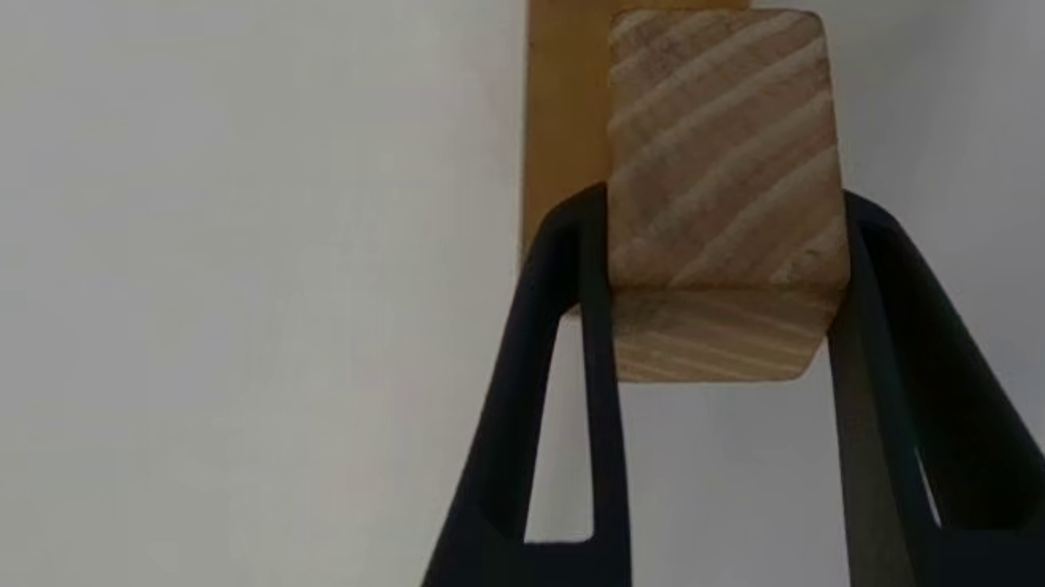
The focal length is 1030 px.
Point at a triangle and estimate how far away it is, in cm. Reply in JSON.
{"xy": [727, 147], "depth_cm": 10.9}
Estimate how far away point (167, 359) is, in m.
0.201
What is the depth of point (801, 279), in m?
0.104
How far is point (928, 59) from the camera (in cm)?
18.0
